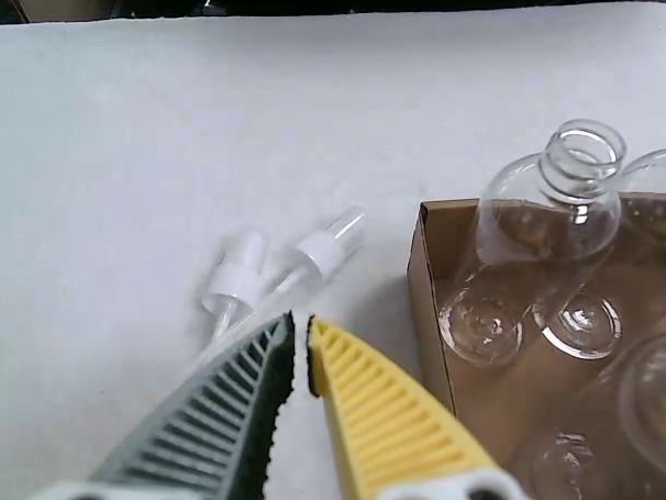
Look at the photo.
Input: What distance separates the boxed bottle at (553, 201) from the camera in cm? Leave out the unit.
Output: 16.2
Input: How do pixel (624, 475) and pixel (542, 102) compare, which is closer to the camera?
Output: pixel (624, 475)
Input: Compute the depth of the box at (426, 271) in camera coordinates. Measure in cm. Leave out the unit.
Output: 19.6
